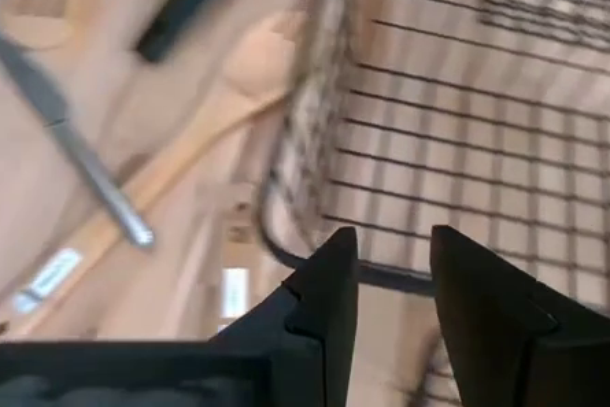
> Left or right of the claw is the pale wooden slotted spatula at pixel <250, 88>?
Left
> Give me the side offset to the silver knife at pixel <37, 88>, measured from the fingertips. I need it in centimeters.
Left: 23.7 centimeters
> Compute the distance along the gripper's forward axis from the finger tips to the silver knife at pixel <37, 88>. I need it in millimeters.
213 millimeters
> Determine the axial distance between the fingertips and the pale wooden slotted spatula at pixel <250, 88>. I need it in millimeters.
224 millimeters
